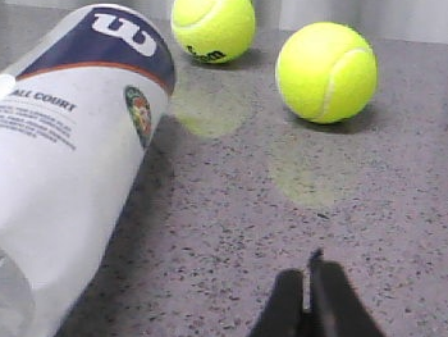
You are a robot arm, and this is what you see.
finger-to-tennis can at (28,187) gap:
11.9cm
